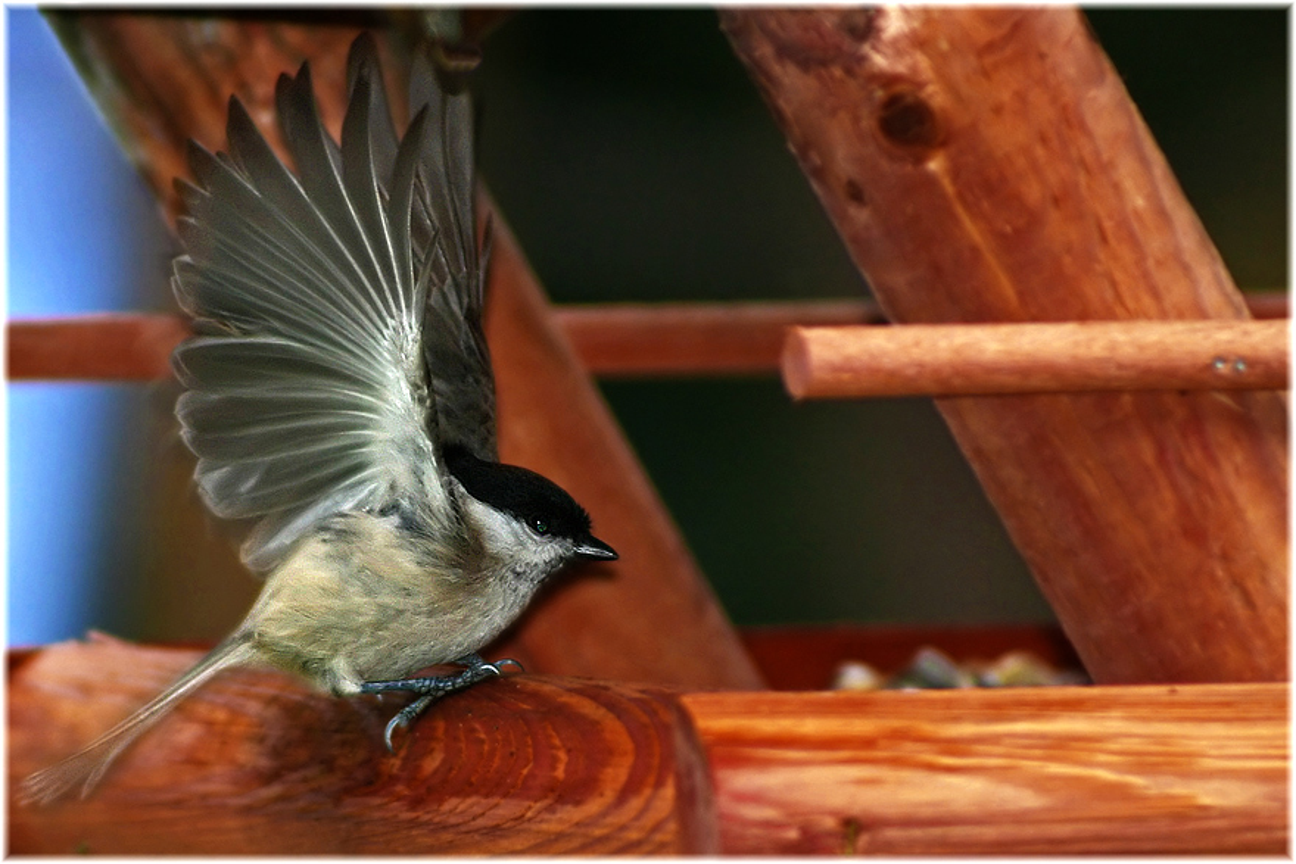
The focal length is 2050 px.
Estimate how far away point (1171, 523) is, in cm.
32.1
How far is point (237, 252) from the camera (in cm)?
31.0
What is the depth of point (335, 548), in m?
0.33
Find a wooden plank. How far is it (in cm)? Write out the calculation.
Location: (522, 333)
Endpoints: (168, 15), (745, 686)
Span in pixels = √((745 - 168)² + (686 - 15)²) = 885 px
Actual span ≈ 18.0 cm
Depth = focal length · actual span / span in pixels = 2050 · 18.0 / 885 = 41.7 cm
